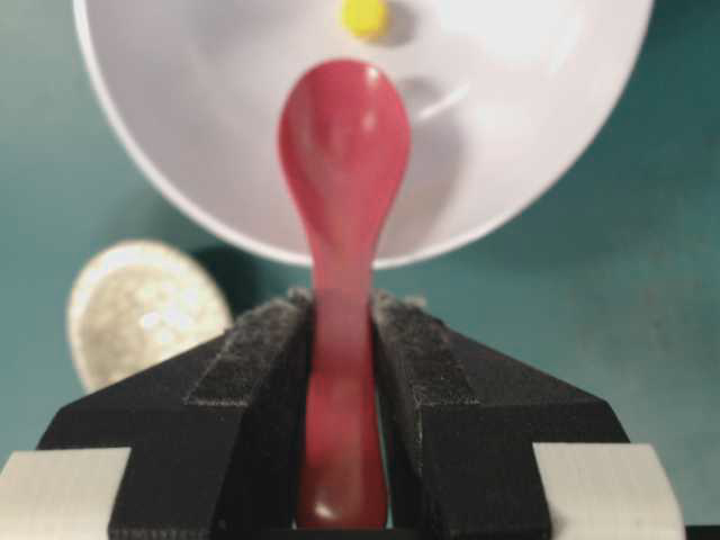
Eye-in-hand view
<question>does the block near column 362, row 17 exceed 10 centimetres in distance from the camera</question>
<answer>Yes</answer>
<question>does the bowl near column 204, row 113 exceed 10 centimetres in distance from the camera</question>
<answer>Yes</answer>
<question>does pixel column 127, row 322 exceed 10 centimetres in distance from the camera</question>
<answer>Yes</answer>
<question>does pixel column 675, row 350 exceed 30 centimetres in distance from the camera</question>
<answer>No</answer>
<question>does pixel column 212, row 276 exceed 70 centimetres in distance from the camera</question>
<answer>No</answer>
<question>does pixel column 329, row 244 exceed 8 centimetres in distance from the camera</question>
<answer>Yes</answer>
